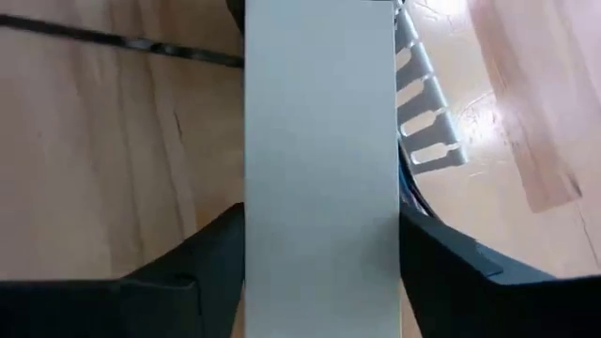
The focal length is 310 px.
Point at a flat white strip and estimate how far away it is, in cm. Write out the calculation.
Pixel: (319, 161)
Endpoints: (245, 169), (396, 168)
Size in the image = √((396 − 245)² + (169 − 168)²) = 151 px
True size ≈ 4.3 cm
Depth = focal length × true size ÷ size in the image = 310 × 4.3 ÷ 151 = 8.8 cm
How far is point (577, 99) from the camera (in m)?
0.193
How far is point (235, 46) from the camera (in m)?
0.139
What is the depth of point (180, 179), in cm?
12.5
